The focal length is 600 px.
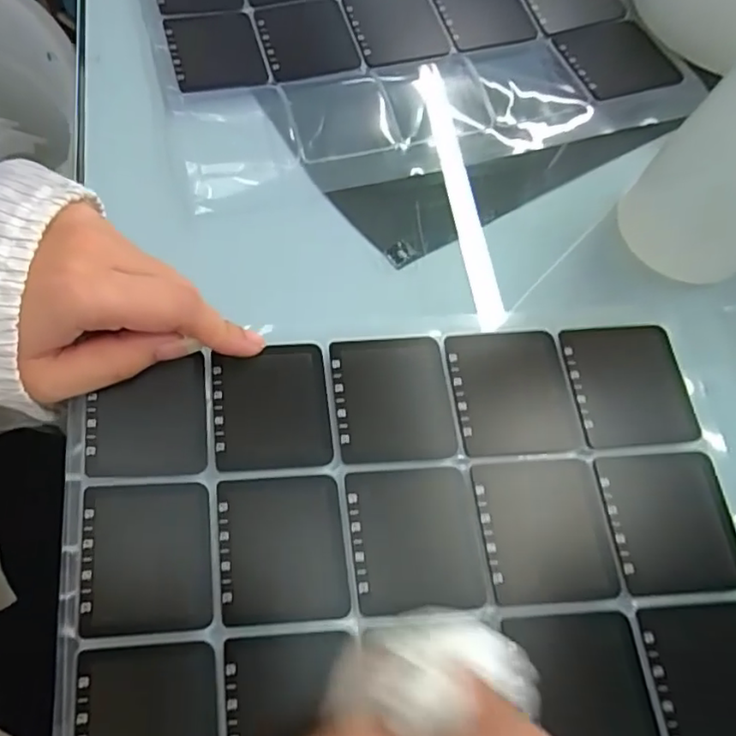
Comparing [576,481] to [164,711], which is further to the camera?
[576,481]

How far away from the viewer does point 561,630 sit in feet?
0.806

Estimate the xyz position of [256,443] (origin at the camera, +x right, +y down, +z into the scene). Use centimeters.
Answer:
(-4.8, 3.2, 24.9)

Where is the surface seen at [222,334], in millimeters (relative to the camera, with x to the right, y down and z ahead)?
(-60, -14, 239)

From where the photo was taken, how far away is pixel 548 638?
24.4 cm

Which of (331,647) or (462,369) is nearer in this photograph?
(331,647)

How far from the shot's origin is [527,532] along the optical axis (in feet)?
0.846

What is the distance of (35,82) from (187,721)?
2.277 ft

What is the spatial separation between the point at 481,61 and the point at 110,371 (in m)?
0.270

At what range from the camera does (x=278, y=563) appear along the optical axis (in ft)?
0.770

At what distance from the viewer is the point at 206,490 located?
238 mm

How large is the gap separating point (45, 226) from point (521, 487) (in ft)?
0.709

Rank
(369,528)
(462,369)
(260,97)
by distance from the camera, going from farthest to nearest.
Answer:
(260,97) > (462,369) > (369,528)

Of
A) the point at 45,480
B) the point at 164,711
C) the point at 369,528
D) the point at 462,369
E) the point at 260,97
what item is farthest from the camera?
the point at 45,480

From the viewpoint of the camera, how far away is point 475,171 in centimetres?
32.8

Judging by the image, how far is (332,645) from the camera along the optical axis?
0.744 ft

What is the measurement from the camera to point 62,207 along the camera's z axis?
0.216 meters

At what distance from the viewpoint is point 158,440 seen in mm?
238

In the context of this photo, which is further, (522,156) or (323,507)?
(522,156)

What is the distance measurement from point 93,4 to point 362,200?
204 millimetres

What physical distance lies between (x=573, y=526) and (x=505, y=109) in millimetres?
212

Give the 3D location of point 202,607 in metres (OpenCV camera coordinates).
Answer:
(-0.064, 0.092, 0.222)

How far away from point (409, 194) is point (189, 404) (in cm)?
15.5
